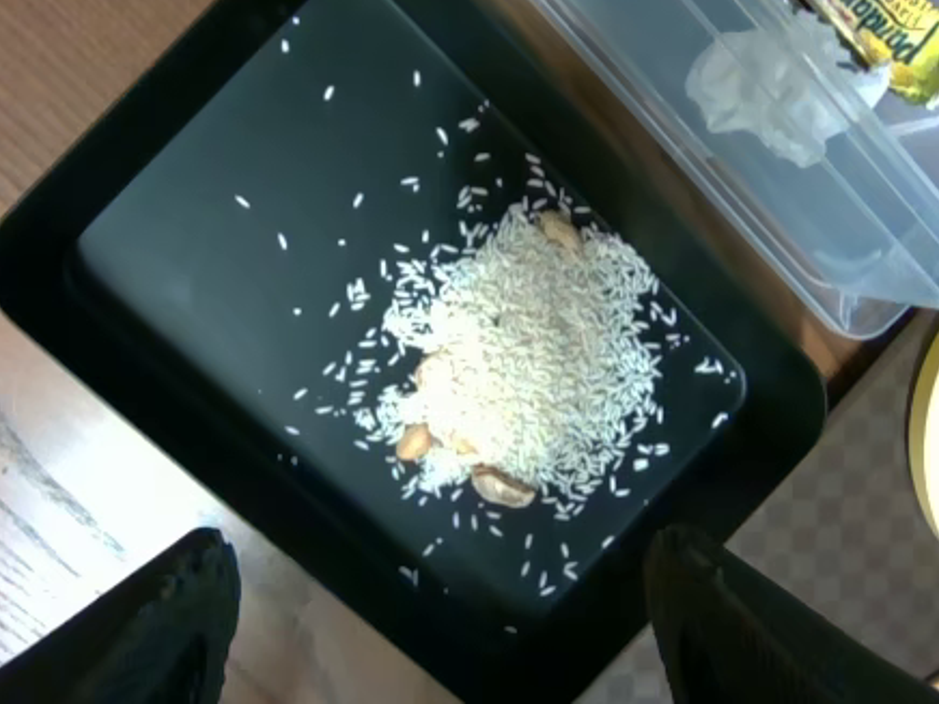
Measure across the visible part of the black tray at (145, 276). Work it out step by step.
Actual size ≈ 20.1 cm
Opposite edges: (237, 512), (595, 137)
Apparent size = √((595 − 237)² + (512 − 137)²) = 518 px
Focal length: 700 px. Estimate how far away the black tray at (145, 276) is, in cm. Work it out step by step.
Distance = focal length × actual size / apparent size = 700 × 20.1 / 518 = 27.2 cm
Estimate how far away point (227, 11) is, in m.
0.24
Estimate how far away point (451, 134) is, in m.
0.28
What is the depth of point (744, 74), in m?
0.24
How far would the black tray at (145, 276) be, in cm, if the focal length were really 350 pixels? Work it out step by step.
Distance = focal length × actual size / apparent size = 350 × 20.1 / 518 = 13.6 cm
